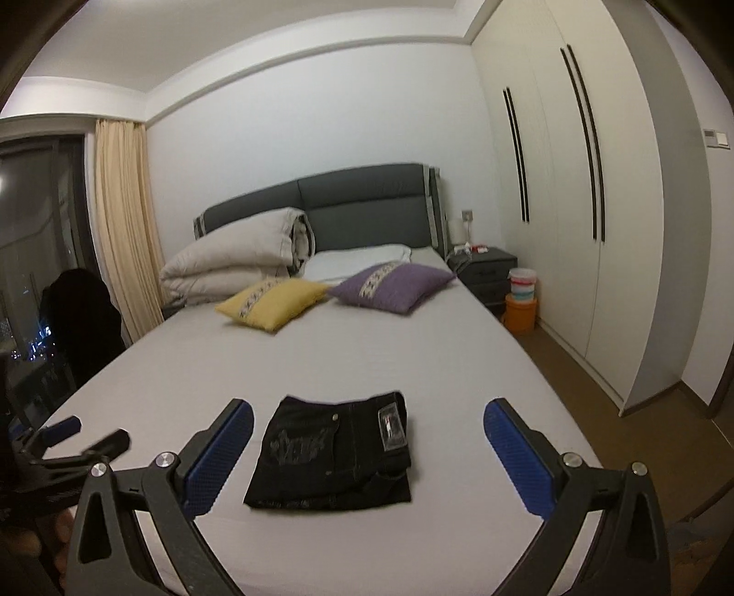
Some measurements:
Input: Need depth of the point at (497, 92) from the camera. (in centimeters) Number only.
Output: 159.3
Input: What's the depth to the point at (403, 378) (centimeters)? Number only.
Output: 64.4
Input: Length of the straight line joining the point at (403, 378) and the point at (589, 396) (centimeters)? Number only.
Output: 119.0
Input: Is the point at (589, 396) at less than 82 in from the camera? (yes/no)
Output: Yes
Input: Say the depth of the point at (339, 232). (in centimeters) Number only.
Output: 206.3
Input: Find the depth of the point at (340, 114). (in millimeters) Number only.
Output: 1891
